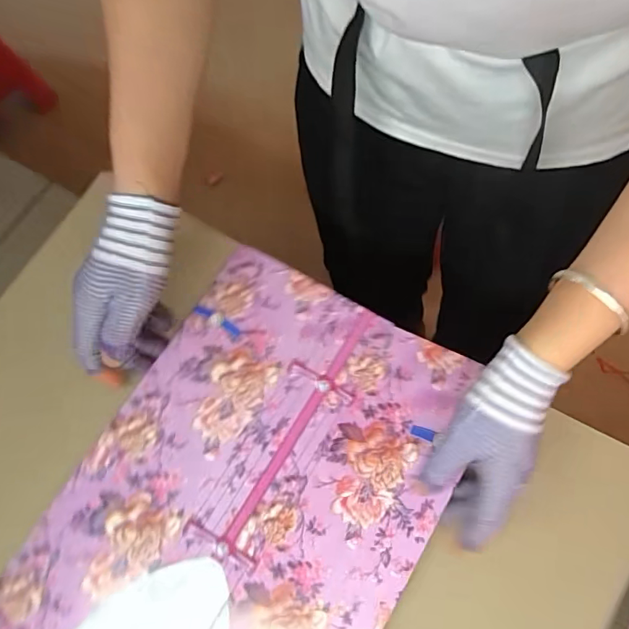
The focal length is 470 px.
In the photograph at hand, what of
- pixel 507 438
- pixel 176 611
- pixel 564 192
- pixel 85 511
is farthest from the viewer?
pixel 564 192

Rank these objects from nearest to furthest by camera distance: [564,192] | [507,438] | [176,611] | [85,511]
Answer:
[507,438] < [176,611] < [85,511] < [564,192]

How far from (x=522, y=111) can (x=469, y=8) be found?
152 millimetres

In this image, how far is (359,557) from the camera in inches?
13.53

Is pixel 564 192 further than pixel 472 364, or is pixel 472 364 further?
pixel 564 192

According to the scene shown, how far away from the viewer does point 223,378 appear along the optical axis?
425 millimetres

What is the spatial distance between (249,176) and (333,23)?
0.900 meters

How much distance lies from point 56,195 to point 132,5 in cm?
26.5

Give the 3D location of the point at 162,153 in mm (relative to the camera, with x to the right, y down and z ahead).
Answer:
(-106, -113, 389)

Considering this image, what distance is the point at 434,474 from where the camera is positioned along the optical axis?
305 mm

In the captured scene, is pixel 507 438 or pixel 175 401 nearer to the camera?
pixel 507 438

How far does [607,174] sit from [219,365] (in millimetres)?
425

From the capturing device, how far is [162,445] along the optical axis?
0.410m

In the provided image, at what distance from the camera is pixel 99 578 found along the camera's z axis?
375mm

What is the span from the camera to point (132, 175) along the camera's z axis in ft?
1.237

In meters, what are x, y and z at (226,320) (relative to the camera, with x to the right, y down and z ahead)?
(-0.075, 0.009, 0.447)

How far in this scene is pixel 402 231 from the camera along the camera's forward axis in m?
0.655

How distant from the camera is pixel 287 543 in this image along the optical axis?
362 mm

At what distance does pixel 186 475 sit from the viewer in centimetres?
39.7

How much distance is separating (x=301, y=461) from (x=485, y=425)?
0.540ft

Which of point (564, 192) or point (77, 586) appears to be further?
point (564, 192)

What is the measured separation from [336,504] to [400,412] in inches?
3.58

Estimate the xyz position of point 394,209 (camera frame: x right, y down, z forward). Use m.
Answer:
(0.105, -0.128, 0.614)
